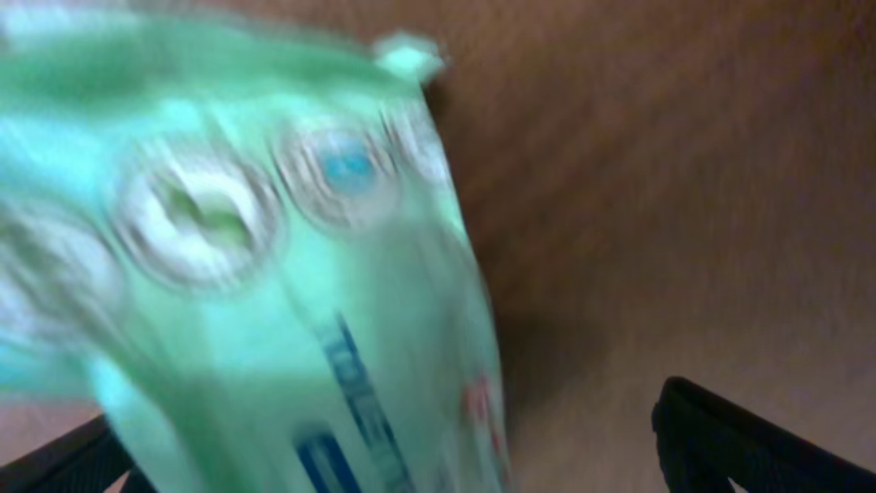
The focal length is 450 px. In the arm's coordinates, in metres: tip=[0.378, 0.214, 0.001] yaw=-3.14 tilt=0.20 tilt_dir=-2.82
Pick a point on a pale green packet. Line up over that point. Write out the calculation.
Pale green packet: at (241, 289)
Spot straight below the gripper: (425, 369)
Error right in the picture ≈ -0.026 m
Error up in the picture ≈ 0.047 m
Picture right, in the arm's axes = (cos(yaw), sin(yaw)) = (cos(-3.14), sin(-3.14)) = (-1.000, -0.002)
Picture up, in the arm's axes = (-sin(yaw), cos(yaw)) = (0.002, -1.000)
Move = error right · picture right + error up · picture up = -0.026 · (-1.000, -0.002) + 0.047 · (0.002, -1.000) = (0.026, -0.047) m
New position = tip + move = (0.378, 0.214) + (0.026, -0.047) = (0.404, 0.167) m
Length of the move = √(0.026² + (-0.047)²) = 0.054 m
Lined up to begin with (within 0.02 m)? 0.054 ≥ 0.02, so no
